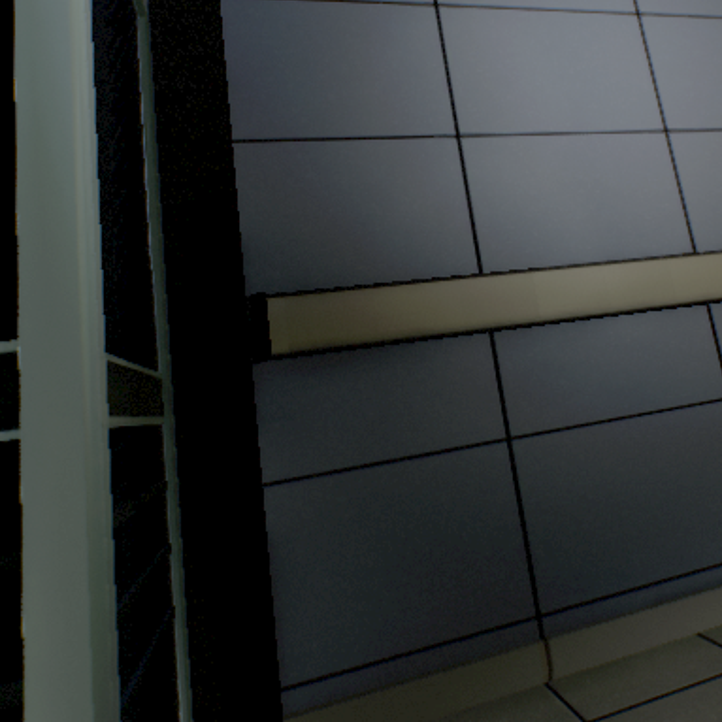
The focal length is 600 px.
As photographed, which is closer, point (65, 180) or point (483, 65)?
point (65, 180)

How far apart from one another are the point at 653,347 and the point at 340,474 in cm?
108

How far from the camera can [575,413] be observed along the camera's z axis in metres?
1.85

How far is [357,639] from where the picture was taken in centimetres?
172

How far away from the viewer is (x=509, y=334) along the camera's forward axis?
6.03 feet

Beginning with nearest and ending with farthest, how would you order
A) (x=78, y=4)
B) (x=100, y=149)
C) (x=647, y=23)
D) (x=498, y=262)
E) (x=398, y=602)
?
(x=78, y=4) < (x=100, y=149) < (x=398, y=602) < (x=498, y=262) < (x=647, y=23)

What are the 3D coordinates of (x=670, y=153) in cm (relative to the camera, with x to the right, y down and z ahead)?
(113, -75, 198)

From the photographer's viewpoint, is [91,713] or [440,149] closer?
[91,713]

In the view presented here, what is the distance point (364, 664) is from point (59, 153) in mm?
1424

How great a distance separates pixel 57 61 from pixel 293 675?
148 cm

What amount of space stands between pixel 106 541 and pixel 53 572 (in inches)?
2.4

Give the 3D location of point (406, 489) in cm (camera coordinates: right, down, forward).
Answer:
(14, 34, 176)

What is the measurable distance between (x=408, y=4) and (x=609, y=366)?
1.38 m

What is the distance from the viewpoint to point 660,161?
6.46ft

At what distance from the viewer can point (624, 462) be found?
6.09 feet

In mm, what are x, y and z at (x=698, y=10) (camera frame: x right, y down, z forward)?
(1338, -1389, 2051)

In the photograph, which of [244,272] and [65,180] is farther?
[244,272]

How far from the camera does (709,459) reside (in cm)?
190

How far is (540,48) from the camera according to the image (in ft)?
6.36

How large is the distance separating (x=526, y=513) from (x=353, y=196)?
1.07 meters

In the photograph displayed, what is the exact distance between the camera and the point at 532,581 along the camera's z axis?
5.87 feet

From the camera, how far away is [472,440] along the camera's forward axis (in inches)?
70.8

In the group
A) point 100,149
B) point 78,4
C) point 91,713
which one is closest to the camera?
point 91,713
